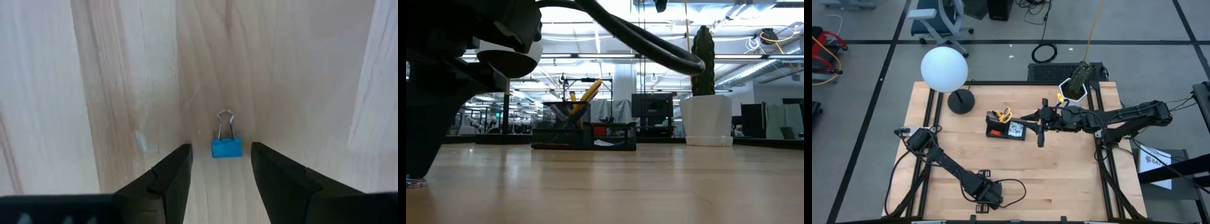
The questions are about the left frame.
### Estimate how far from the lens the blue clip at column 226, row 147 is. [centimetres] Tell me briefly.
Close to 10 cm.

